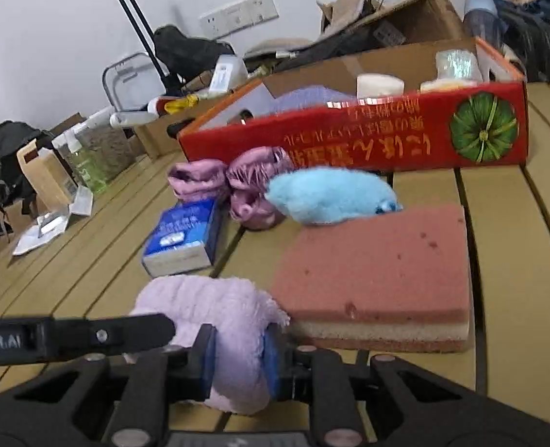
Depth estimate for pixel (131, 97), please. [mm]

approximately 1269 mm

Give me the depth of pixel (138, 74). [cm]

approximately 119.6 cm

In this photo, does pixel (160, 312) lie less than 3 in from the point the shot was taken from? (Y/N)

N

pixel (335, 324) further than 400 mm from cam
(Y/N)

N

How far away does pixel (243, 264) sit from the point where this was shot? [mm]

approximately 259 mm

